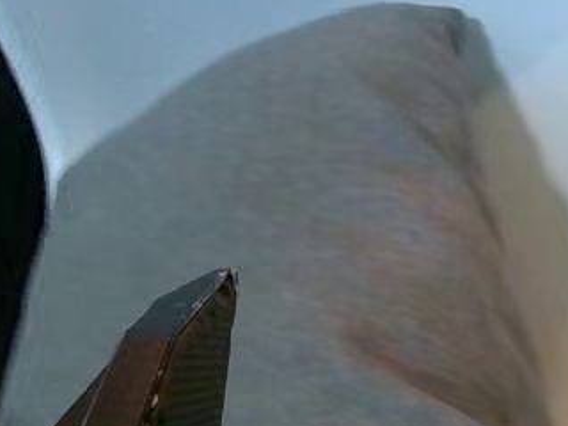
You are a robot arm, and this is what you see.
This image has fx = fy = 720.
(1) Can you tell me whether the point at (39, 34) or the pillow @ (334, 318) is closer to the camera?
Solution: the pillow @ (334, 318)
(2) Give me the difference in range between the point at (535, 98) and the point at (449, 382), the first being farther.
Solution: 6.5 inches
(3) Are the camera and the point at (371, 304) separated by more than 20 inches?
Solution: no
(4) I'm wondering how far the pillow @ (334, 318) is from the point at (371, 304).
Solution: 0.5 inches
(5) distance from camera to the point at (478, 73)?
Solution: 15.9 inches
